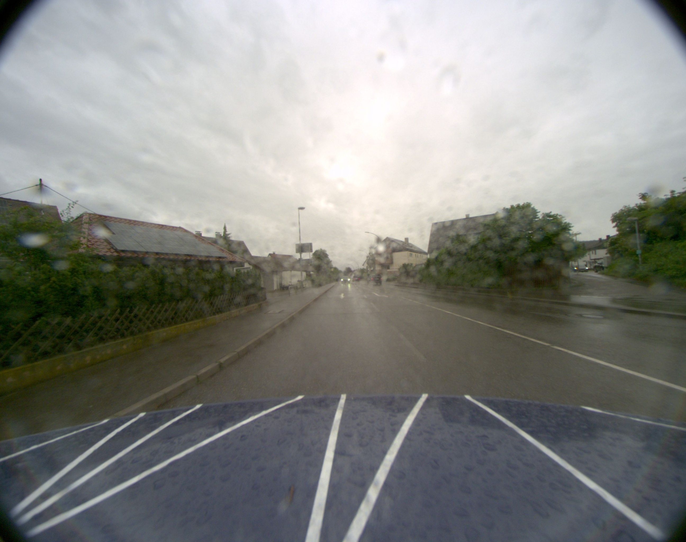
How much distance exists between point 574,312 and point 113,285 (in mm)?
14029

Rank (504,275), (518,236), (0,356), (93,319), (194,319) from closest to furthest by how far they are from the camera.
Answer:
(0,356) → (93,319) → (194,319) → (518,236) → (504,275)

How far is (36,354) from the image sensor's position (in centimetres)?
354

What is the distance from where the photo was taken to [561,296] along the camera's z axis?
1218 centimetres

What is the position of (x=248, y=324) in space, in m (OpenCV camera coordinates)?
(-3.10, 1.65, 7.81)

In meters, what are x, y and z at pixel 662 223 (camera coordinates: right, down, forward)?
(21.68, -3.41, 16.40)

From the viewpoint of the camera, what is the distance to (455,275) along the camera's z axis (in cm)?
2056

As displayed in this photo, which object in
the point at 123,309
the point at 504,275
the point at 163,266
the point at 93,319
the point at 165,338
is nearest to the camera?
the point at 93,319

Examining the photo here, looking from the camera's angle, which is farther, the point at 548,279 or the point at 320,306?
the point at 548,279

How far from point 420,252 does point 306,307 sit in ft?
205

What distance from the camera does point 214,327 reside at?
23.7 feet

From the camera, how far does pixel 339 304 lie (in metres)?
13.5

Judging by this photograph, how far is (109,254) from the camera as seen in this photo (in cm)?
986

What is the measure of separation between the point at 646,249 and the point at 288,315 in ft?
83.6

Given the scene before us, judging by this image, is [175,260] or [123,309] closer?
[123,309]

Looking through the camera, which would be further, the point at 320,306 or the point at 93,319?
the point at 320,306

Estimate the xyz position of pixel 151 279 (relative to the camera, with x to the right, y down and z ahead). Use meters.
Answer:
(-4.47, 0.14, 5.59)

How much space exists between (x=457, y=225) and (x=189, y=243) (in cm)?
3258

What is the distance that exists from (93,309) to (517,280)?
63.0 ft

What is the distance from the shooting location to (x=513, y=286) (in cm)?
1564

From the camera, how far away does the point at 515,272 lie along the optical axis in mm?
15533

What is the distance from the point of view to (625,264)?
56.9 ft

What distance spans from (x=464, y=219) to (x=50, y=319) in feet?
126
